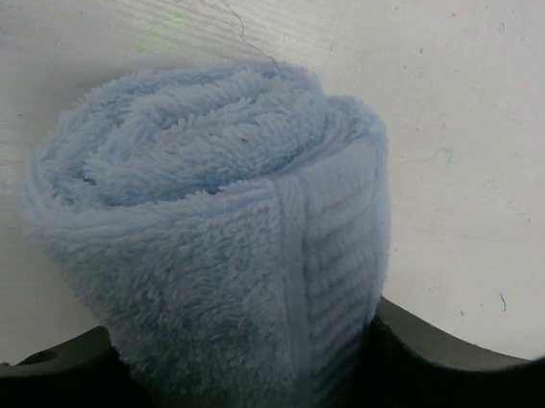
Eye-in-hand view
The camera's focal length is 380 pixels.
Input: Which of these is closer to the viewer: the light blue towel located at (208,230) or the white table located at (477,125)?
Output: light blue towel
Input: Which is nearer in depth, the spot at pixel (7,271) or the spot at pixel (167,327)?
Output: spot at pixel (167,327)
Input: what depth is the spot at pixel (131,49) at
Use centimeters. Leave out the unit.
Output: 11.2
